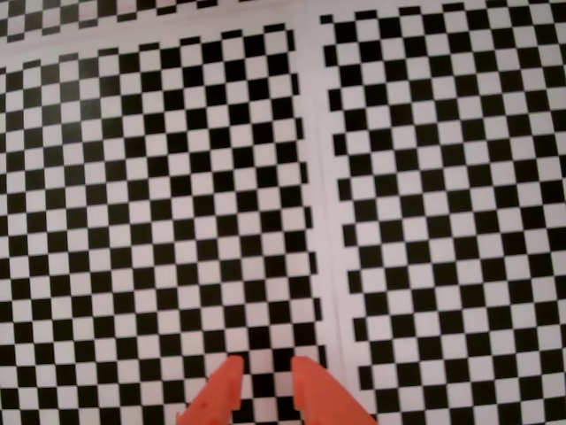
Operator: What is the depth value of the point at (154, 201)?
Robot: Estimated at 9.2 centimetres.
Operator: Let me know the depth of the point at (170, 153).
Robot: About 9.3 centimetres.
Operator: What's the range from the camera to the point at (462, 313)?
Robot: Maybe 8.7 centimetres.
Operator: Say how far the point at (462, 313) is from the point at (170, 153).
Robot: The distance is about 9.7 centimetres.
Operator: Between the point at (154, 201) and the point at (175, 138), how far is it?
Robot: Looks like 2.0 centimetres.
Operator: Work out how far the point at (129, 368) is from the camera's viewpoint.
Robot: It's roughly 9.0 centimetres from the lens.
